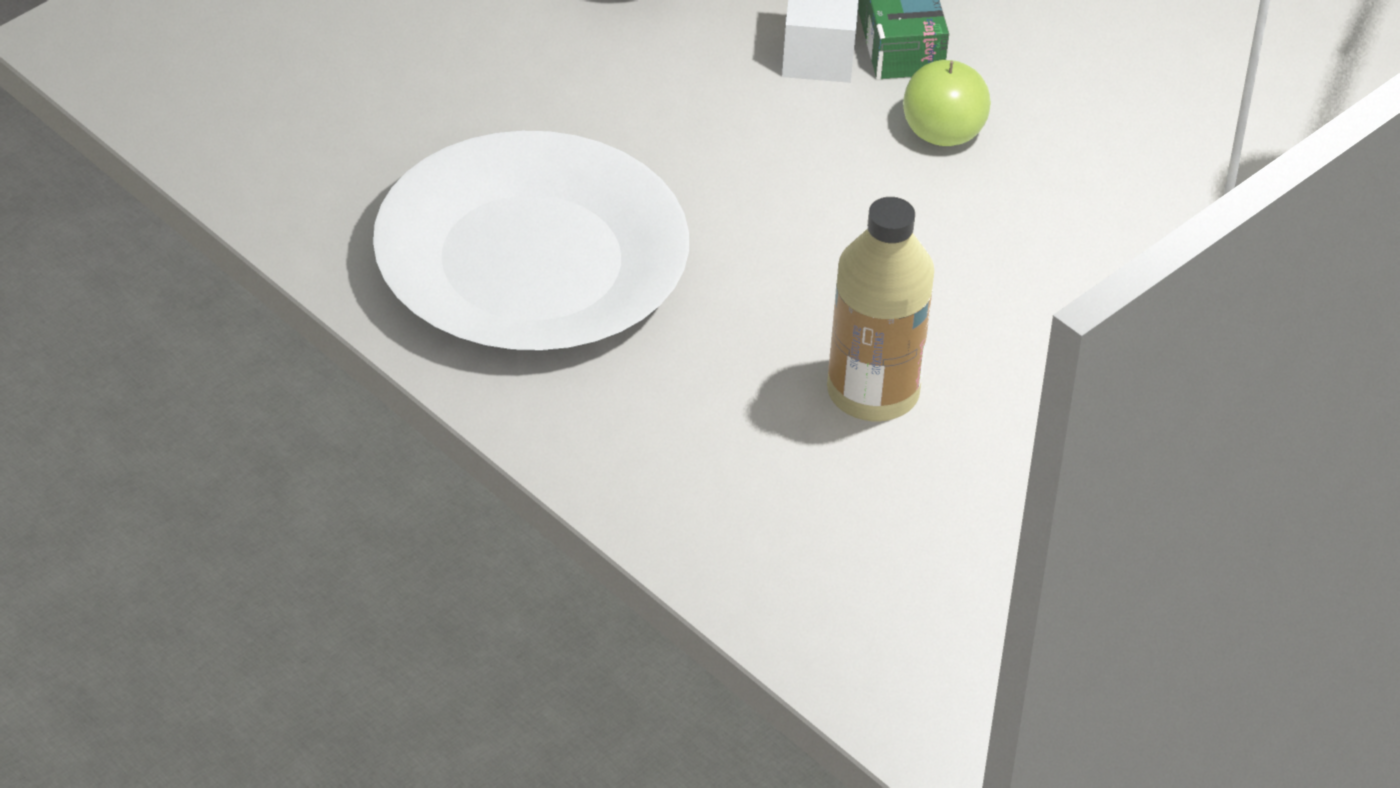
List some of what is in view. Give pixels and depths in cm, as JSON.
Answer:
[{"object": "bottle", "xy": [881, 316], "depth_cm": 251.1}]

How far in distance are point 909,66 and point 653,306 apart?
321mm

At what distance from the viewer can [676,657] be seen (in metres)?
3.555

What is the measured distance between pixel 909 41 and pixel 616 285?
30.8 centimetres

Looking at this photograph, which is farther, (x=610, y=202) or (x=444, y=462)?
(x=444, y=462)

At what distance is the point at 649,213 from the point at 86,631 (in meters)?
1.061

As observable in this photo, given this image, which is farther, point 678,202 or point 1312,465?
point 678,202

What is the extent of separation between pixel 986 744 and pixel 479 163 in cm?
59.4

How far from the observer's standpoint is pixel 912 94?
2744 mm

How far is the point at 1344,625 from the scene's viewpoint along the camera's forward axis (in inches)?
98.12

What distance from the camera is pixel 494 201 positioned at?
2.708 meters

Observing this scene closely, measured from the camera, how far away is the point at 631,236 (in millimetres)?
2684

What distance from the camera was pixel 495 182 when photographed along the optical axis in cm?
271.4

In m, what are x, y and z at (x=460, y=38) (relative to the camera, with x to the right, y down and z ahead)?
(-0.174, -0.258, 2.831)

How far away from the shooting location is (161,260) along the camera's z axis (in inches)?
152.91

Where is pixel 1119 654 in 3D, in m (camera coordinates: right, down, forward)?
(0.242, 0.150, 2.249)

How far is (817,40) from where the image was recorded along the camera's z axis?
278.8 centimetres
